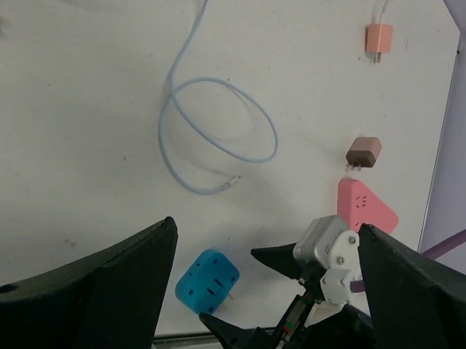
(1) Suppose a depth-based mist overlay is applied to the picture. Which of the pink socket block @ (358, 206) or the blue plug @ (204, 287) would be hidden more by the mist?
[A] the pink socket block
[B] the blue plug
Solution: A
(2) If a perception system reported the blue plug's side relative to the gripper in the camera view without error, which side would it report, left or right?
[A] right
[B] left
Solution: B
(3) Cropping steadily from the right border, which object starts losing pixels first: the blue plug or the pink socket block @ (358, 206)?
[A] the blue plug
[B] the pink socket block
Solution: B
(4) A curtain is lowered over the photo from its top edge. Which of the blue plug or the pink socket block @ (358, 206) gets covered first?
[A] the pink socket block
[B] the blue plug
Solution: A
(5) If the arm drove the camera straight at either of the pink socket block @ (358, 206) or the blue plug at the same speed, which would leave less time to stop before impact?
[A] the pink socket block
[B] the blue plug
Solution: B
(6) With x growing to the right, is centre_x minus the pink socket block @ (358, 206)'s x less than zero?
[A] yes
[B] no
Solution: A
